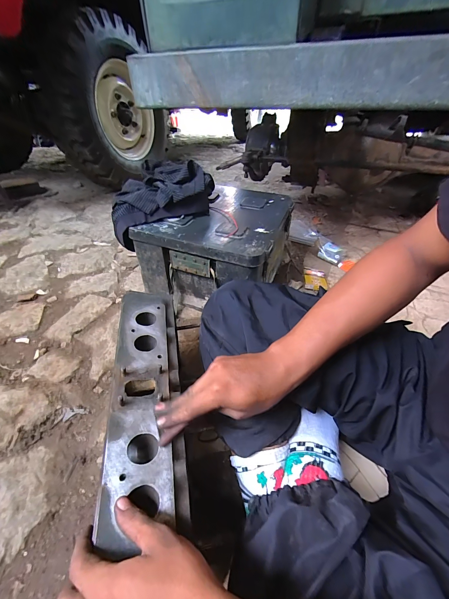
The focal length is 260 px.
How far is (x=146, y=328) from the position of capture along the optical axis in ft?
1.45

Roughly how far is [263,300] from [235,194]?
1.727ft

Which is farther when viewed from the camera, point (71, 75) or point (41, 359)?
point (71, 75)

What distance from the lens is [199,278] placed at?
2.295ft

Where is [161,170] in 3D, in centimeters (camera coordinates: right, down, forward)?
(-18.8, -38.3, 76.3)

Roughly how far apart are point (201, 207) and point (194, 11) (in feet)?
1.31

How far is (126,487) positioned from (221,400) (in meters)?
0.13

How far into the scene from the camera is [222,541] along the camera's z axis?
0.31 m

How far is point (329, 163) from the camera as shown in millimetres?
923

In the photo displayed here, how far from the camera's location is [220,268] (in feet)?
2.04

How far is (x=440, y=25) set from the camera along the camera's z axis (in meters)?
0.57

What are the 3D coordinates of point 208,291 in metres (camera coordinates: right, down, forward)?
(-0.043, -0.023, 0.716)

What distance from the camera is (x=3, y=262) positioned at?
0.94m

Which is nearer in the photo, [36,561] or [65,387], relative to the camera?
[36,561]

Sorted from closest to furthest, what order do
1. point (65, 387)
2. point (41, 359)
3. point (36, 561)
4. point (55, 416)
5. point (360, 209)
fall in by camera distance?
point (36, 561) < point (55, 416) < point (65, 387) < point (41, 359) < point (360, 209)

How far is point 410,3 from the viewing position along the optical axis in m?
0.57

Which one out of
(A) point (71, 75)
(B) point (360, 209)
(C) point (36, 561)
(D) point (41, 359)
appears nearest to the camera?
(C) point (36, 561)

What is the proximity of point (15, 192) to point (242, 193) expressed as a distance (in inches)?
52.56

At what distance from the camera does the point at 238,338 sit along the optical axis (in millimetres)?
403

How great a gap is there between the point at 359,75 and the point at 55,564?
92.4 centimetres

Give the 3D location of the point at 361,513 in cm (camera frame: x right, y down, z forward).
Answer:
(15.0, 23.5, 28.2)

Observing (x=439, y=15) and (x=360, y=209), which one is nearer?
(x=439, y=15)

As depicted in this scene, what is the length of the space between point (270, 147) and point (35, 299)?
1.01 metres
